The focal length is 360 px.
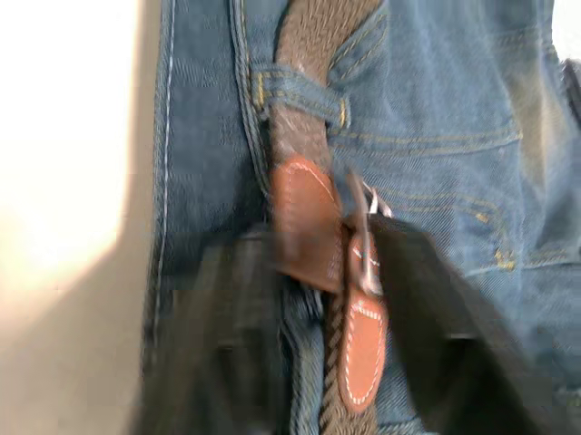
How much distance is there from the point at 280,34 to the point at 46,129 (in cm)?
7.7

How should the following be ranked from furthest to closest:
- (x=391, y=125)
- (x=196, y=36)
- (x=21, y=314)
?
(x=391, y=125) > (x=196, y=36) > (x=21, y=314)

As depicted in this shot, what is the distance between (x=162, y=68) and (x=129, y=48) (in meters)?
0.02

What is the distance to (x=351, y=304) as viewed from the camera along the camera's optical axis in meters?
0.10

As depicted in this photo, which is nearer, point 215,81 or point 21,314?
point 21,314

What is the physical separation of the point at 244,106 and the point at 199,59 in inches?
0.74

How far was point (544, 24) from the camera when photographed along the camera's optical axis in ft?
0.87

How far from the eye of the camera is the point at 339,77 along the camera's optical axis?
0.456ft

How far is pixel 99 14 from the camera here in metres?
0.10

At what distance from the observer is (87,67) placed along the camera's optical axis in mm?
100

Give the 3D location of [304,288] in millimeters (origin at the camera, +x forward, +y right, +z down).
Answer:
(103, 4, 21)

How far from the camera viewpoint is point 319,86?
0.411 ft

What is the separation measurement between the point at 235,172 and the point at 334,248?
0.124 feet

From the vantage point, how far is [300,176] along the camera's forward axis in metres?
0.10

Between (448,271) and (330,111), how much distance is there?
0.254 ft

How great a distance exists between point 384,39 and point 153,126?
10.8 centimetres

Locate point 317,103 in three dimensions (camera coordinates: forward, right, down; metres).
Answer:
(0.123, 0.009, -0.038)

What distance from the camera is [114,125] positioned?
0.334 ft

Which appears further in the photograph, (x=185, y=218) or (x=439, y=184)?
(x=439, y=184)

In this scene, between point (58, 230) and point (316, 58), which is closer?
point (58, 230)

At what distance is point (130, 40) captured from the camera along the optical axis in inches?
4.23

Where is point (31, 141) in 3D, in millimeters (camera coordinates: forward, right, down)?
(90, -66, -18)

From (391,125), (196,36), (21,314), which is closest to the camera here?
(21,314)
